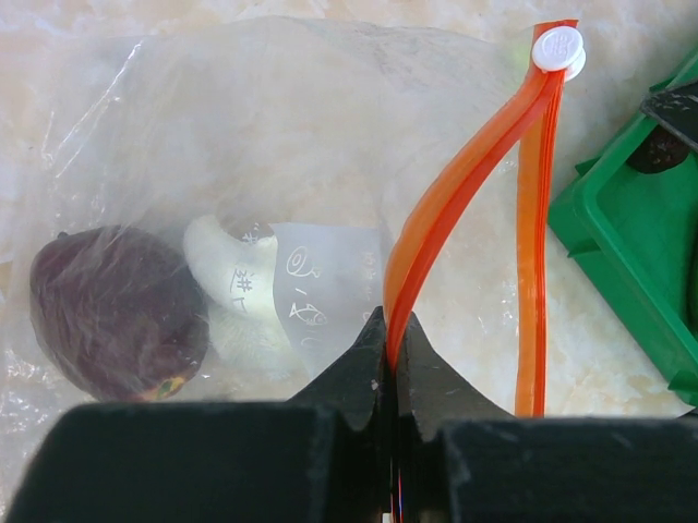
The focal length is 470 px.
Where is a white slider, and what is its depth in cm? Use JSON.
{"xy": [558, 49], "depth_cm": 14.5}
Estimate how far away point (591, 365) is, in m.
0.38
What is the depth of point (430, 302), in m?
0.33
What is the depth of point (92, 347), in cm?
23.6
